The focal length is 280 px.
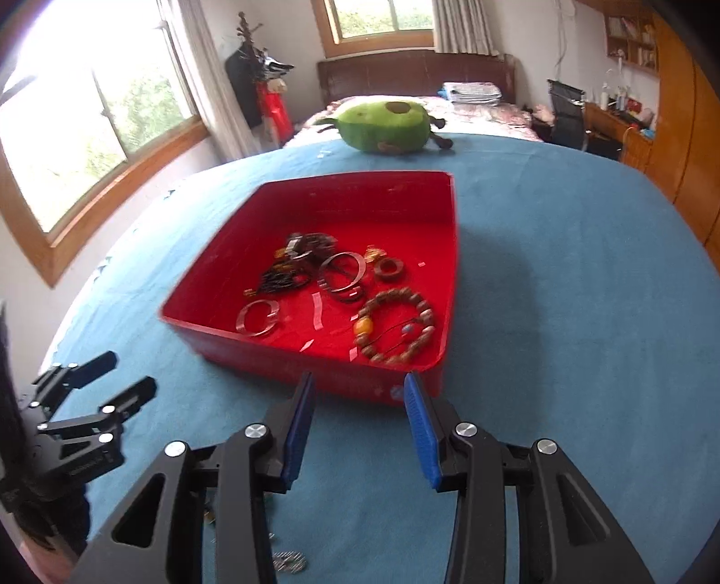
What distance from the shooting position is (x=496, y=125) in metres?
1.490

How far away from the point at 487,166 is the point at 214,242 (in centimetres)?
42.6

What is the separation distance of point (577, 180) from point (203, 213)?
28.23 inches

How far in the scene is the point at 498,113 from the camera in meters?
1.587

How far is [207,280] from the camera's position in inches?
10.77

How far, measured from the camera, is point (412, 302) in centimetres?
24.5

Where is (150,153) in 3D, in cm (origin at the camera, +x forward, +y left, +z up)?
(117.5, 125.9, 86.2)

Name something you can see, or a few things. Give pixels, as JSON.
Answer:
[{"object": "bead bracelet", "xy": [396, 324]}]

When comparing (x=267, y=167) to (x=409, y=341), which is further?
(x=267, y=167)

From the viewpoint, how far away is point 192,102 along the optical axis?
1395mm

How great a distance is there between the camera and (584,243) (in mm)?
258

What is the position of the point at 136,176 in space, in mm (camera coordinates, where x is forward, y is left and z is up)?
(1101, 1263, 683)

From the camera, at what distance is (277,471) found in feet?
0.198

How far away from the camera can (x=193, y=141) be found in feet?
4.744

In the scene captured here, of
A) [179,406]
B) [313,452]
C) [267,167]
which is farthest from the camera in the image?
[267,167]

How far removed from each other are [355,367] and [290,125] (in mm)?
2437

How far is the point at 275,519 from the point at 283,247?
0.980ft

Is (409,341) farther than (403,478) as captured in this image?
Yes
